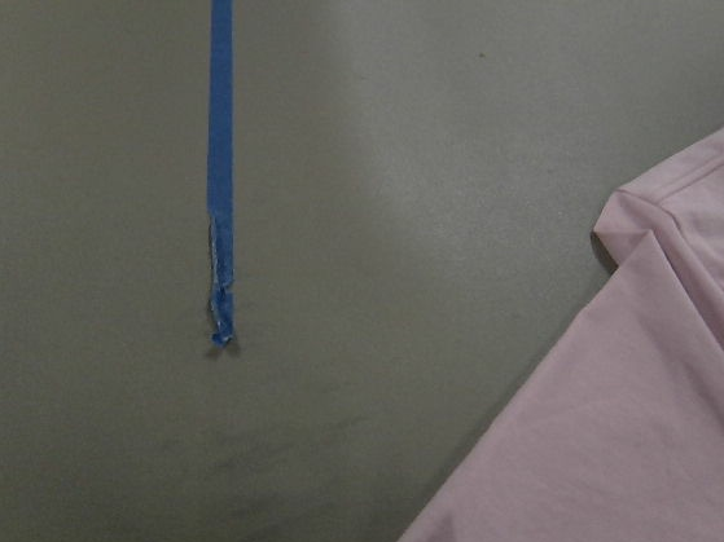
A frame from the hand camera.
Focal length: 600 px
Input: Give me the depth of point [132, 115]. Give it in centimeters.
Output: 25.3
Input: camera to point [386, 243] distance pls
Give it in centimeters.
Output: 23.0
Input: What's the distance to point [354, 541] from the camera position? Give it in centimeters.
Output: 18.0
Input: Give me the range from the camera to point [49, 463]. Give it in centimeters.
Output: 18.6
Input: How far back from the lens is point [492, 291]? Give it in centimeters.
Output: 22.3
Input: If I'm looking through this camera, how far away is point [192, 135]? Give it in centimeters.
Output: 25.0
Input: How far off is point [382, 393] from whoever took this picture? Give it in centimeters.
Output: 20.3
